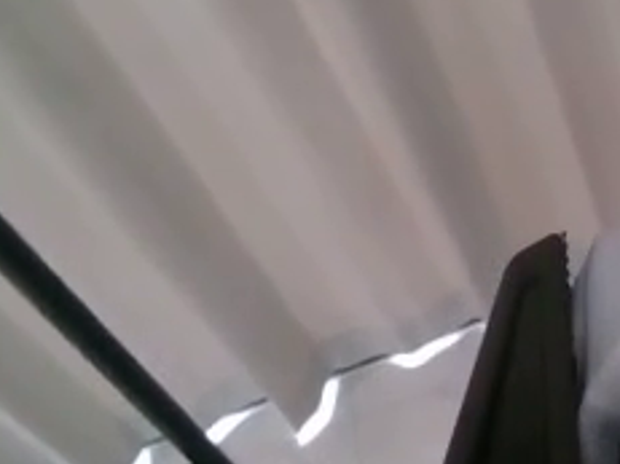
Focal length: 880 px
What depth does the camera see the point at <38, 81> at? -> 4.0 feet
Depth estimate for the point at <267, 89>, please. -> 4.1 feet
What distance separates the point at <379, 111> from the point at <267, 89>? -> 0.5 feet
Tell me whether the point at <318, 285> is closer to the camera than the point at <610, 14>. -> No
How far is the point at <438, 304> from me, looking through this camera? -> 5.1 feet
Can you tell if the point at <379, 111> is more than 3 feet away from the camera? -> Yes
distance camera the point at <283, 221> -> 4.6 feet
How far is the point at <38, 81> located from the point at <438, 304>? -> 2.4 feet
